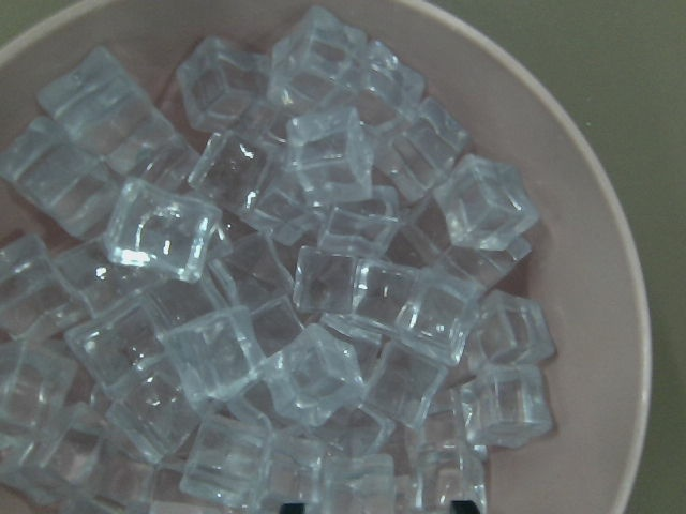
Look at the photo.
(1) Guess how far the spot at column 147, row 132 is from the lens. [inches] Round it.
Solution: 6 in.
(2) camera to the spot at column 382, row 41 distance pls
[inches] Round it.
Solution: 6 in.
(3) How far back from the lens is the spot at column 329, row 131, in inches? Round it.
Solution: 6 in.
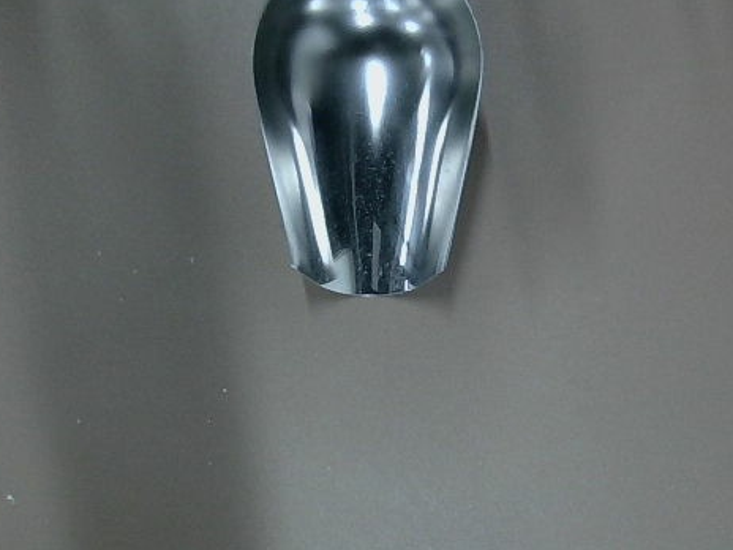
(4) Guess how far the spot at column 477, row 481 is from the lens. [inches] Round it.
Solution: 13 in.
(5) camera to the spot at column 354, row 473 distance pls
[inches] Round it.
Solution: 14 in.
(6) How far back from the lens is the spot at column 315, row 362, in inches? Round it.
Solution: 14 in.
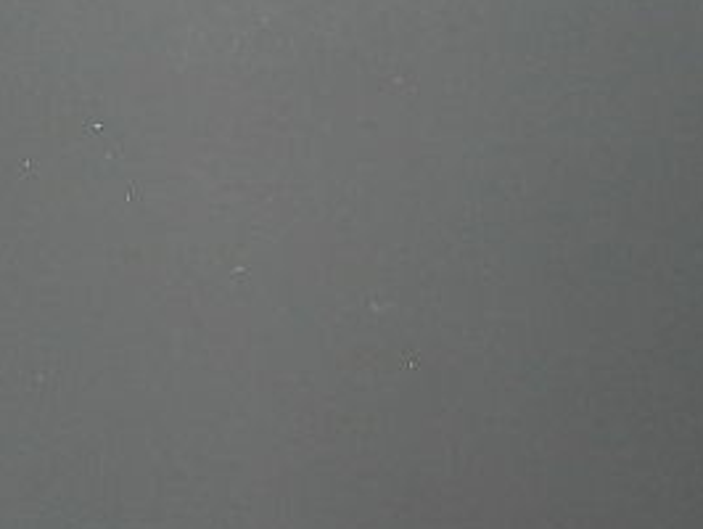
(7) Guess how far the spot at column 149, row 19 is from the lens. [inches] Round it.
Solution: 15 in.
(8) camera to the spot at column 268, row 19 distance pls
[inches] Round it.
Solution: 15 in.
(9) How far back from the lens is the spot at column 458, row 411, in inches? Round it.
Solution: 15 in.
